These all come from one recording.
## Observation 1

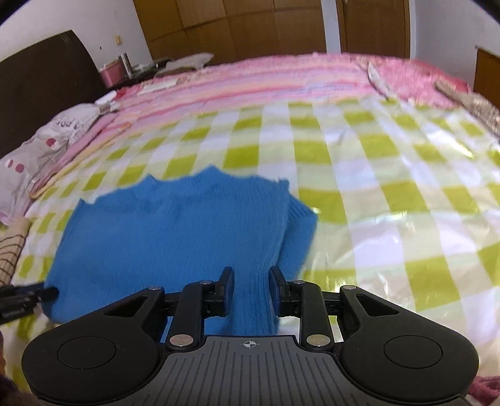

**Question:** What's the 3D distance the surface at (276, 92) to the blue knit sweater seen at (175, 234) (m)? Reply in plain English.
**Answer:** Somewhere around 0.501 m.

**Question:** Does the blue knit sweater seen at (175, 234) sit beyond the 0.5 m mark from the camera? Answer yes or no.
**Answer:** No

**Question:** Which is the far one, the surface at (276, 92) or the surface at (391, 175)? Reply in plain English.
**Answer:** The surface at (276, 92) is more distant.

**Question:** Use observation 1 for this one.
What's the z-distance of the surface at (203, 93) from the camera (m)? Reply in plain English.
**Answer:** It's 0.697 m away.

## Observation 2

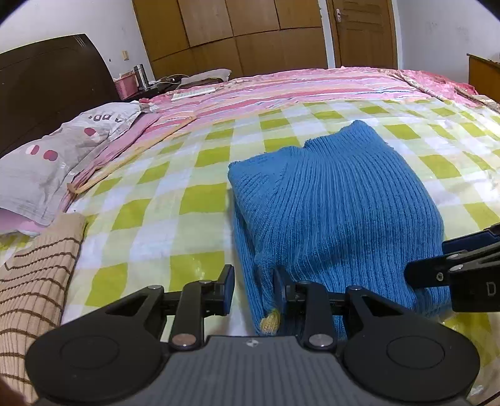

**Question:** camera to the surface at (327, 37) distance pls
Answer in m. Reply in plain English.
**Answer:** Roughly 1.948 m from the viewpoint.

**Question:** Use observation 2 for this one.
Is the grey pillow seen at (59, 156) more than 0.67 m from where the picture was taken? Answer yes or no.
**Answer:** No

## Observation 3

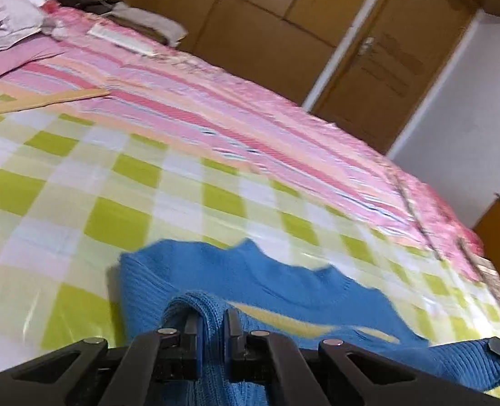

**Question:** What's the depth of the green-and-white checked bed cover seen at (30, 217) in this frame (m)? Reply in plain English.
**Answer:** Its depth is about 0.244 m.

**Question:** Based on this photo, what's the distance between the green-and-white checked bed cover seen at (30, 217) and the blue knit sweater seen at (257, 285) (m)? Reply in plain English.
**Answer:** Roughly 0.215 m.

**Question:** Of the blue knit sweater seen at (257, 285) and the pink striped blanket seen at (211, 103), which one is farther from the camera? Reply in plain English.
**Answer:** The pink striped blanket is further.

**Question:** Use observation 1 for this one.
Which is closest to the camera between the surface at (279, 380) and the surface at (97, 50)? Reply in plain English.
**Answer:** Pretty sure it's the surface at (279, 380).

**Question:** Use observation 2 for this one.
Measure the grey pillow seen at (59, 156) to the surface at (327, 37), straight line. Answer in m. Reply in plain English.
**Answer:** roughly 2.775 m

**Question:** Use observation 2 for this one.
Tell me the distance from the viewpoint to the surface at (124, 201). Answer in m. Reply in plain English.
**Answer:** 0.322 m.

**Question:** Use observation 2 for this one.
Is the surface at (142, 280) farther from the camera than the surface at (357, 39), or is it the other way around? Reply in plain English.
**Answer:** The surface at (357, 39), by depth.

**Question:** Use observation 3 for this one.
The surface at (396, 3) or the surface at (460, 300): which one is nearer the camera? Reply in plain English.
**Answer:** the surface at (460, 300)

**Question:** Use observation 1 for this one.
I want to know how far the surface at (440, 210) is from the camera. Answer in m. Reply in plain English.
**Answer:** 0.223 m or so.

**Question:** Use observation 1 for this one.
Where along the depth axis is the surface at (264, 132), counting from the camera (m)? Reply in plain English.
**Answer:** Depth: 0.400 m.

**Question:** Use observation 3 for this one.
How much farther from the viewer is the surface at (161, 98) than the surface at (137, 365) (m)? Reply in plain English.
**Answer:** Roughly 0.567 m farther from the camera.

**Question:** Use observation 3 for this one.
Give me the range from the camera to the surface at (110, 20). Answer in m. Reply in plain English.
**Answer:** Depth: 1.062 m.

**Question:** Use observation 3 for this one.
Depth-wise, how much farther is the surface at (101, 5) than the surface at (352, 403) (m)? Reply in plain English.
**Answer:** Something like 1.014 m.

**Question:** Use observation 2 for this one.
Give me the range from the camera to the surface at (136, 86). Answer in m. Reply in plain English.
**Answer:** It's roughly 1.224 m from the lens.

